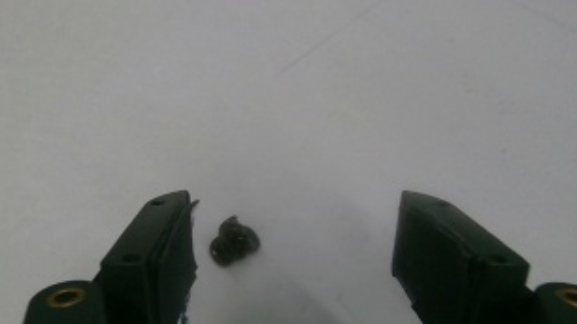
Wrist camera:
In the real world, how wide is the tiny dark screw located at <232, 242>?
1.6 cm.
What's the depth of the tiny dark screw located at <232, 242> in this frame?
13.6 cm.
